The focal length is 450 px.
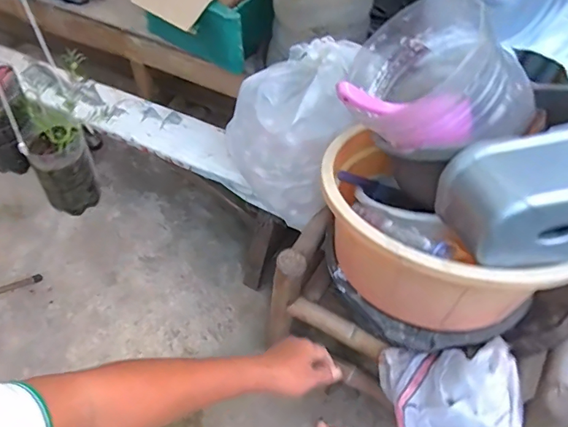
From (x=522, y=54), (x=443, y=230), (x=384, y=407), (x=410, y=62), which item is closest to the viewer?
(x=443, y=230)

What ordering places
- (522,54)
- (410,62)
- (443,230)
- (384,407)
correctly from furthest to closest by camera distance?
(384,407) → (522,54) → (410,62) → (443,230)

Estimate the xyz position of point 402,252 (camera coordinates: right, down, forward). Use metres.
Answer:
(0.185, 0.066, 0.749)

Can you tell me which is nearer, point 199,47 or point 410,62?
point 410,62

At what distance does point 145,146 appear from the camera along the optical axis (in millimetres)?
1332

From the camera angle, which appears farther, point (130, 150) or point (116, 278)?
point (130, 150)

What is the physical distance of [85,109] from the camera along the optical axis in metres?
1.382

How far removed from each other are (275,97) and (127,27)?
0.798m

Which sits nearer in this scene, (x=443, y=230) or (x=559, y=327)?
(x=443, y=230)

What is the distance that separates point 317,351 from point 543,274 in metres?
0.419

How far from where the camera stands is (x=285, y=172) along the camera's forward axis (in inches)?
42.66

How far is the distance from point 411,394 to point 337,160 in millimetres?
541

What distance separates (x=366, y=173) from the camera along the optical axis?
42.27 inches

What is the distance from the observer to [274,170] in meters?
1.094

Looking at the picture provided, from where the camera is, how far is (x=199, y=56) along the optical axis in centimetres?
141.3

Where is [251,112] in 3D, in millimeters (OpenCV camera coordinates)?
(-84, -237, 1089)

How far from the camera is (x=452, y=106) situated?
0.771 m

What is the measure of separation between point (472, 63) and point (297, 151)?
1.308ft

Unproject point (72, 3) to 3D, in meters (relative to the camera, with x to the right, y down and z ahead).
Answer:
(-0.741, -0.724, 1.532)

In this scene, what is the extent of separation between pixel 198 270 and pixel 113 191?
53.6cm

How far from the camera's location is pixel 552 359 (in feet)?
3.210

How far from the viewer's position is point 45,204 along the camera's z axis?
1610mm

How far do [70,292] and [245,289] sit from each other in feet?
1.990
